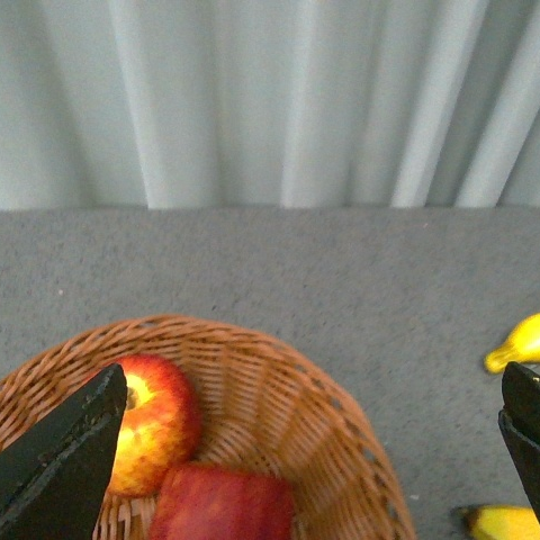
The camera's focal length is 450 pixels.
Work out how the tool tip must move in its own frame to touch the apple basket @ (345, 451).
Answer: right: 3.2 centimetres, down: 12.1 centimetres and forward: 7.5 centimetres
